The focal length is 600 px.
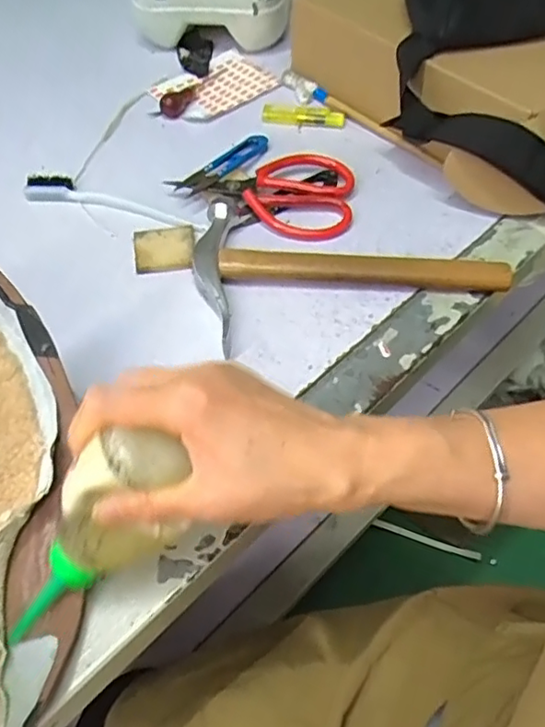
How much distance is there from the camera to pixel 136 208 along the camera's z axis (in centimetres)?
50.9

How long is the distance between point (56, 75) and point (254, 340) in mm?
484

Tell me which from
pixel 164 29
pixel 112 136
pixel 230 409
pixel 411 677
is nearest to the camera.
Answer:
pixel 230 409

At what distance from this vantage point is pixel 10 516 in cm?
31.0

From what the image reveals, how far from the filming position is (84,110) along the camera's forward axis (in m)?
0.646

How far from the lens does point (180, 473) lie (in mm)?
270

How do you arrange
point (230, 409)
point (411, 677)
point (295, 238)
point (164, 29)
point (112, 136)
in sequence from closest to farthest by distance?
point (230, 409)
point (411, 677)
point (295, 238)
point (112, 136)
point (164, 29)

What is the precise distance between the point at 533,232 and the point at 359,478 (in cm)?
32.7

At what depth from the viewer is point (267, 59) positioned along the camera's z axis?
63.8 cm

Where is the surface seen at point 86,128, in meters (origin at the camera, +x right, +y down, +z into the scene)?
(-0.194, -0.244, 0.614)

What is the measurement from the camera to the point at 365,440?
0.274 m

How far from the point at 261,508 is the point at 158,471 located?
49 mm

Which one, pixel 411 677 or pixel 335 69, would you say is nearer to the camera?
pixel 411 677

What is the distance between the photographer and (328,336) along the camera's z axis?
0.436 m

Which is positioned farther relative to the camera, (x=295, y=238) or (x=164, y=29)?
(x=164, y=29)

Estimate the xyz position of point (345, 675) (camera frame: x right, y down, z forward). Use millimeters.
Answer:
(53, 228, 435)

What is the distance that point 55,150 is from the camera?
582 mm

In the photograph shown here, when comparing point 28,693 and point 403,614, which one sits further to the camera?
point 403,614

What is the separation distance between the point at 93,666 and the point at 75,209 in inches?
14.25

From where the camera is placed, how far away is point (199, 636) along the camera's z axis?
676 mm

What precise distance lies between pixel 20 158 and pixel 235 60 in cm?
25.7

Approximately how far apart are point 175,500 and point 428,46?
1.395ft

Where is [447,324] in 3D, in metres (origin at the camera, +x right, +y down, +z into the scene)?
(0.128, -0.029, 0.445)
